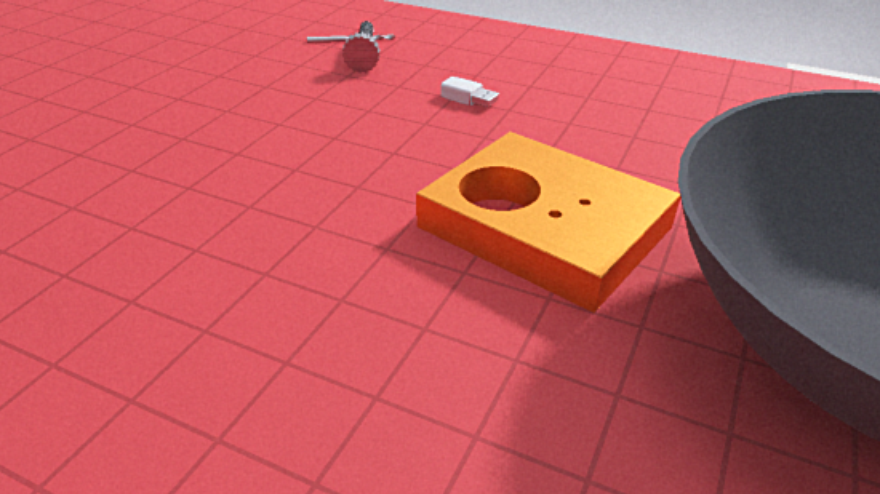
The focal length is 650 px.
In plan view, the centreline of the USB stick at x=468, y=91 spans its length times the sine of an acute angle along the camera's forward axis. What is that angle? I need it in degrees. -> 34
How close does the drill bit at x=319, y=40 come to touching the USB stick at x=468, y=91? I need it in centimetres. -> 9
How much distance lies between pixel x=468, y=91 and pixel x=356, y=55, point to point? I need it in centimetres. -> 9
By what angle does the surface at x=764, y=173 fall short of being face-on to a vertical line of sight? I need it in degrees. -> 54
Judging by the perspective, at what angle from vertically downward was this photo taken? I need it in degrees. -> 52
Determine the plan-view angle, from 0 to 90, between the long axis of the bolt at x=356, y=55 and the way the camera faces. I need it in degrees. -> 0
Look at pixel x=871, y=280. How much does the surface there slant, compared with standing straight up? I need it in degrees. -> 89
